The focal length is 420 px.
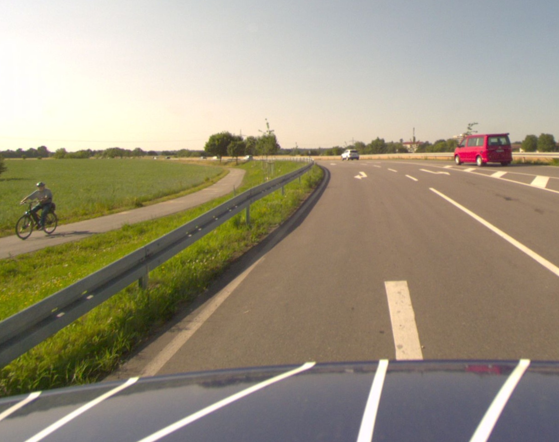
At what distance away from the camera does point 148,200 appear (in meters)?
29.7

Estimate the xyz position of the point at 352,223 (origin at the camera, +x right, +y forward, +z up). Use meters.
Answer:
(1.67, 9.18, -0.06)

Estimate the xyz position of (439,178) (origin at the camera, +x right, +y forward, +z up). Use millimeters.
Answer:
(7095, 17282, 1728)

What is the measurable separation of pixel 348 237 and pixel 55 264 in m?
7.13

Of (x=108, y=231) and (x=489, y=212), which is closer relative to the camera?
(x=489, y=212)

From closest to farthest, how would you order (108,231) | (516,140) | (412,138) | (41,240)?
(41,240), (108,231), (516,140), (412,138)

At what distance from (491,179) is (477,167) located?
842cm

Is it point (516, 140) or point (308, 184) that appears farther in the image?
point (516, 140)

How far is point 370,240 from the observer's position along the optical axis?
7450mm

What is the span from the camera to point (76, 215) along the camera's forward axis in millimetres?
21765

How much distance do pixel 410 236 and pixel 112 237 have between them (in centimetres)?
1026

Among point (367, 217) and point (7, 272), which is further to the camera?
point (7, 272)

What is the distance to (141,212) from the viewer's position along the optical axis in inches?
923

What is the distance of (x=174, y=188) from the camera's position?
36.7 metres

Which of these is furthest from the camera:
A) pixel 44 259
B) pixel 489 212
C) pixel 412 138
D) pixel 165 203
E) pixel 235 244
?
pixel 412 138

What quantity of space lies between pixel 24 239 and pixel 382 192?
36.4 ft

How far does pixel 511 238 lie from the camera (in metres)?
6.54

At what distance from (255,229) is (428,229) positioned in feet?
11.8

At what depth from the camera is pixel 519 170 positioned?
18930mm

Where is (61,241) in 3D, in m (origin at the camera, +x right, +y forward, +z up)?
(-6.15, 14.82, -0.47)

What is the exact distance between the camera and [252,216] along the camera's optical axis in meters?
10.4

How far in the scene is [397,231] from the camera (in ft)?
25.8

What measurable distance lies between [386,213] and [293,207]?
107 inches
